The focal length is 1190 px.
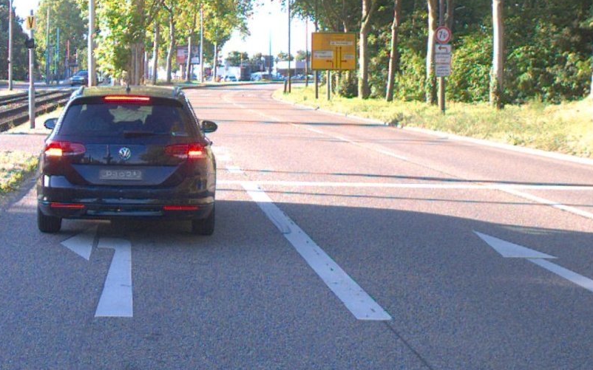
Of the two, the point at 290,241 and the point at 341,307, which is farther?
the point at 290,241

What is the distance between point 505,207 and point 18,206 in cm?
617

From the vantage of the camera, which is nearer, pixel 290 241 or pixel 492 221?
pixel 290 241

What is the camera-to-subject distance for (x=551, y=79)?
59.4 meters

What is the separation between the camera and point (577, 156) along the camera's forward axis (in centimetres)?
2645

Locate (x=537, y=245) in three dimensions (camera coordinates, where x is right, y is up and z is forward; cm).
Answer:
(234, -55, 1217)

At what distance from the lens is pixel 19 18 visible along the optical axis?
33539mm

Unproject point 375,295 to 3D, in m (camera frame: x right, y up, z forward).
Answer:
(0.58, -0.77, 9.02)

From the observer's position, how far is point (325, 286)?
9.30 meters

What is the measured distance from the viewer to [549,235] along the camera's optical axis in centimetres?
1297

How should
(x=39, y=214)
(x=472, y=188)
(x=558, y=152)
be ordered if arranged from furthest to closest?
(x=558, y=152), (x=472, y=188), (x=39, y=214)

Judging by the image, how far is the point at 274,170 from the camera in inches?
811

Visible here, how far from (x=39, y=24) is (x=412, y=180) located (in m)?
17.2

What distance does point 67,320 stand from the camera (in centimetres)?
776

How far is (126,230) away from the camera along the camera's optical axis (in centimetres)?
1176

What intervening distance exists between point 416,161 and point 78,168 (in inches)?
542

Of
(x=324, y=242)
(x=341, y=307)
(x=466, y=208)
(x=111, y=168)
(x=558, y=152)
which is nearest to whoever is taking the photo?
(x=341, y=307)

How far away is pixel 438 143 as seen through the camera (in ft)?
104

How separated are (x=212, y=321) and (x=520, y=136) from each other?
23.8m

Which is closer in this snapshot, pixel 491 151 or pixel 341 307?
pixel 341 307

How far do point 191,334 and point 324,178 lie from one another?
11994 millimetres

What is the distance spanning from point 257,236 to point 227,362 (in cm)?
535

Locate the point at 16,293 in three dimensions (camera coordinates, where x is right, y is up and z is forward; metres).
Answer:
(-2.04, -0.76, 8.64)
